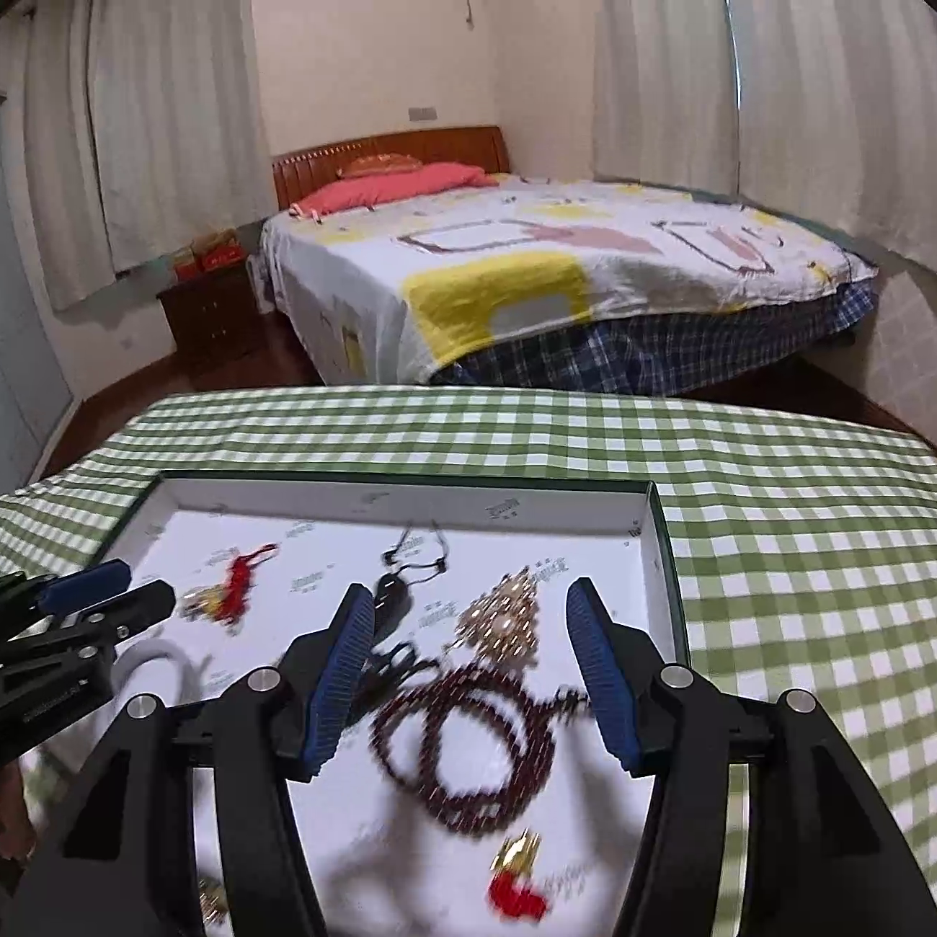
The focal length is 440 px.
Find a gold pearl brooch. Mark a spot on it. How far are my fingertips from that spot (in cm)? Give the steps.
Where the fingertips would meet: pixel (474, 605), depth ≈ 12.9 cm
Gold pearl brooch: pixel (503, 618), depth ≈ 19.6 cm
Forward = object depth - fingertip depth = 19.6 - 12.9 = 6.7 cm
Right of the fingertips ≈ 1.4 cm
Down from the fingertips ≈ 2.6 cm
Straight-line distance = √(forward² + right² + down²) = √(6.7² + 1.4² + 2.6²) = 7.3 cm
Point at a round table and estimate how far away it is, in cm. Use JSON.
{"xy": [826, 541], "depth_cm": 20.1}
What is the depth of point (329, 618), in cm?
20.6
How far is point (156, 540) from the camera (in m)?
0.259
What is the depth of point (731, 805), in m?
0.115
